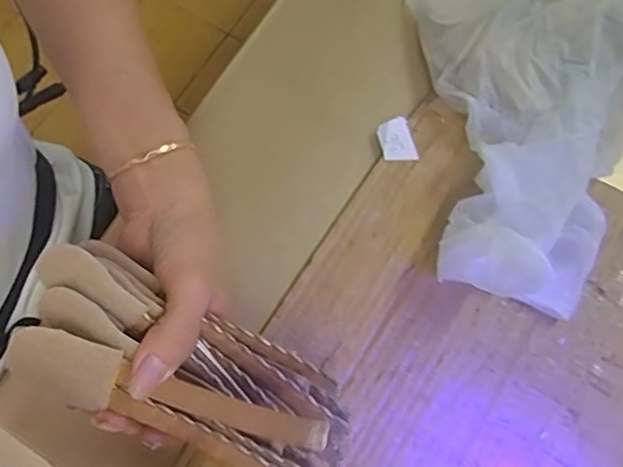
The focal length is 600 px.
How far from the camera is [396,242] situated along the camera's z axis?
0.367m

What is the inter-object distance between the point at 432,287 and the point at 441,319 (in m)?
0.020

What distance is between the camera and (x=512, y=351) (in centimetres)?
35.0

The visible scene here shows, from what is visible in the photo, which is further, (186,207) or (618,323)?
(618,323)

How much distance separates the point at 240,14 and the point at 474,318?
41.41 inches

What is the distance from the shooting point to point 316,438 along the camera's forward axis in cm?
23.8

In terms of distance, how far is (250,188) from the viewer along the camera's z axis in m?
0.382

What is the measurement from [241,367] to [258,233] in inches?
4.17

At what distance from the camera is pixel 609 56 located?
0.378 metres

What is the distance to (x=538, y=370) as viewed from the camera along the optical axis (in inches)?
13.69

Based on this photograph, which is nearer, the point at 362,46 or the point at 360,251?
the point at 360,251

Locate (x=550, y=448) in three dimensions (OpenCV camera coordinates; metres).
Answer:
(0.134, 0.121, 0.334)

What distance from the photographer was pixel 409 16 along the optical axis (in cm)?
41.7

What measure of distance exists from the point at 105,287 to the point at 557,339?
0.257 m

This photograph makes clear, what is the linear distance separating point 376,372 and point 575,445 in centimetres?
11.8

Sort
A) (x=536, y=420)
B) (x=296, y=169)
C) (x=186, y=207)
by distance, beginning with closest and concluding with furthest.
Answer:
(x=186, y=207)
(x=536, y=420)
(x=296, y=169)

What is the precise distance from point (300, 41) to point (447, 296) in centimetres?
20.3

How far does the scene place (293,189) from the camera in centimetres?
38.2

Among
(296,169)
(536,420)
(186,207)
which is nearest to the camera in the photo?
(186,207)

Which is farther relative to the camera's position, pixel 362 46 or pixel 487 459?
pixel 362 46

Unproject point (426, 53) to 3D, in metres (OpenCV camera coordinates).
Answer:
(0.076, -0.119, 0.401)

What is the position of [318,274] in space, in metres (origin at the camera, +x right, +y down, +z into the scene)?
(0.004, 0.025, 0.362)

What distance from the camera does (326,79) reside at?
41.0cm
